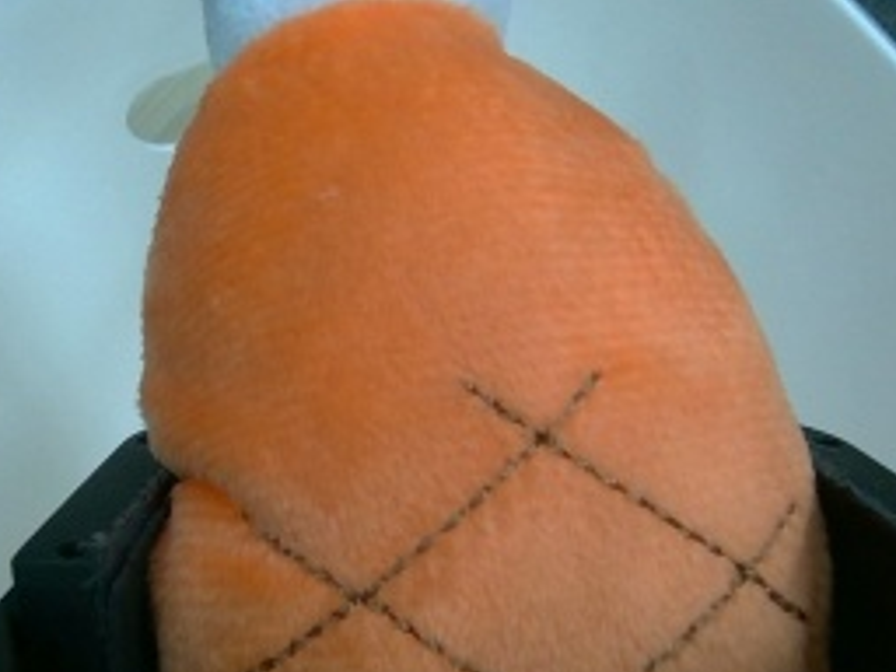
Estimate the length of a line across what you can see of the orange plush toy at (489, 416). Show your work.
Physical size: about 6.0 cm
Opposite edges: (148, 416), (792, 416)
Apparent size = 792 - 148 = 644 px
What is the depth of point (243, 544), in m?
0.064
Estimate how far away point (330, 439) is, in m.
0.061
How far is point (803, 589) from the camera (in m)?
0.070
